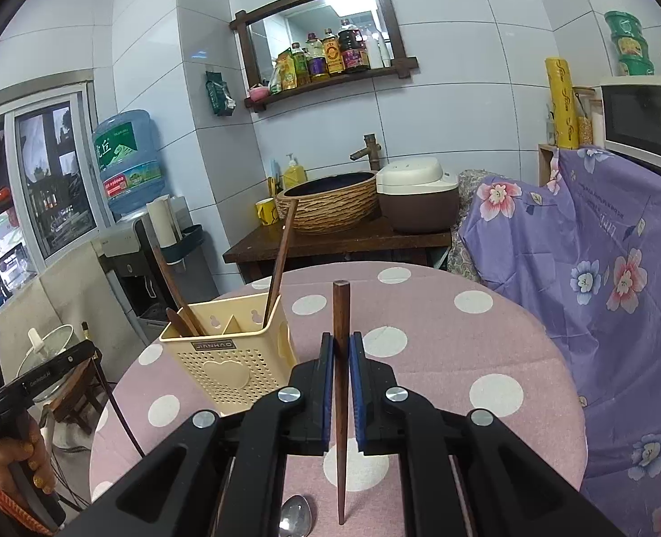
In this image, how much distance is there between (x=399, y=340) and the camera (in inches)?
16.01

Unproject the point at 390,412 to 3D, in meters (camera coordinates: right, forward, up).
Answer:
(0.017, 0.070, -0.041)

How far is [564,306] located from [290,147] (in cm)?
123.0

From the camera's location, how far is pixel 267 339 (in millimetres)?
249

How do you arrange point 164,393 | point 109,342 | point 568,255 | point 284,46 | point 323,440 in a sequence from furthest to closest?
1. point 284,46
2. point 109,342
3. point 568,255
4. point 164,393
5. point 323,440

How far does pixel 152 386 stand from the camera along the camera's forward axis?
40.6 centimetres

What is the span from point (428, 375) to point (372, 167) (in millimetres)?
916

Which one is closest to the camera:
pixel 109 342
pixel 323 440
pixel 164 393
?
pixel 323 440

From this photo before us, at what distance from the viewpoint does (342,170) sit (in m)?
1.179

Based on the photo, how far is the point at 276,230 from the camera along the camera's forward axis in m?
1.098

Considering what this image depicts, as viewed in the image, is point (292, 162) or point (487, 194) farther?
point (292, 162)

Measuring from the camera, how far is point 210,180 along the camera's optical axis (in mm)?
930

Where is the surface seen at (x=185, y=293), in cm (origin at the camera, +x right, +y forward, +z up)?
(-57.6, 99.1, -9.8)

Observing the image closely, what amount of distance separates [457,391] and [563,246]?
639 mm

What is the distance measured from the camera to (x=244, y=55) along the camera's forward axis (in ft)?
3.225

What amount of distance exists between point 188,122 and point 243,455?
3.596 ft

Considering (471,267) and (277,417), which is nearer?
(277,417)

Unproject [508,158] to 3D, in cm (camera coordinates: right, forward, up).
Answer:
(75.6, 93.3, 47.6)

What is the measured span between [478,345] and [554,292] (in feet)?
1.389

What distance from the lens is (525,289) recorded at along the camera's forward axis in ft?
2.022

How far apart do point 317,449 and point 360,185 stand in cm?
82.4

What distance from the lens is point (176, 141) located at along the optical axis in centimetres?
87.5

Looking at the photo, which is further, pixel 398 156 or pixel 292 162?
pixel 292 162
